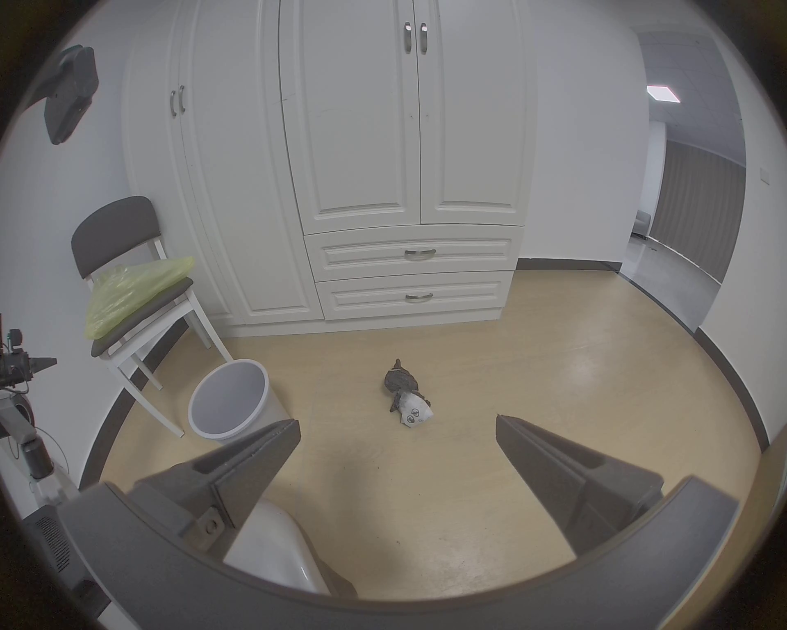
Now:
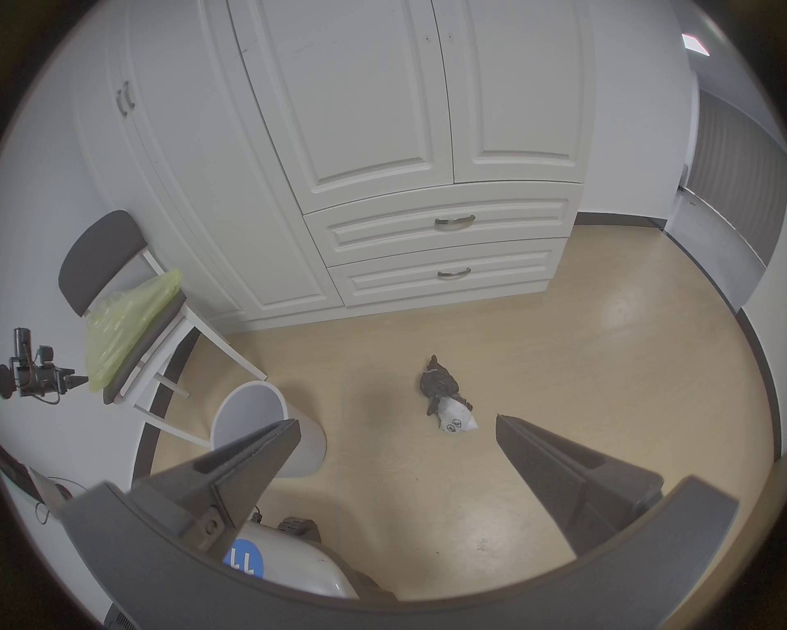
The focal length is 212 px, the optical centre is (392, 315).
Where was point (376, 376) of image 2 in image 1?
[346, 379]
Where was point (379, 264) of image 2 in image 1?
[358, 284]
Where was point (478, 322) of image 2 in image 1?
[439, 340]
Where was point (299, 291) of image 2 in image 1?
[287, 302]
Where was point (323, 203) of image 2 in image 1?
[321, 228]
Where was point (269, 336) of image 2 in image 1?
[250, 343]
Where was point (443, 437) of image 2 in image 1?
[404, 430]
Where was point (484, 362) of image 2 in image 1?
[442, 371]
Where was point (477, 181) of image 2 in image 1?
[438, 223]
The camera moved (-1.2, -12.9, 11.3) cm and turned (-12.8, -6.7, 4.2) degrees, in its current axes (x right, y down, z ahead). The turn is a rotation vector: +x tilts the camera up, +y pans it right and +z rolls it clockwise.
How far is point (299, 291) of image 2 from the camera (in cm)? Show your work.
In image 1: (287, 302)
Lens distortion: small
Corrected for the turn = (287, 302) rotated by (12.8, 6.7, -4.2) degrees = (311, 262)
Parallax in y = 262 - 291 = -29 px
Pixels from centre = 262 - 315 = -53 px
Depth = (focal length × move down - pixels from centre × move ahead) / parallax = (212 × (-12.9) - (-53) × 11.3) / (-29) = (-2734.8 - (-598.9)) / (-29) = -2135.9 / (-29) = 73.7 cm
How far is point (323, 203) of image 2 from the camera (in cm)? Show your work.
In image 1: (321, 228)
Lens distortion: too large to triangulate
Depth ≈ 48.9 cm
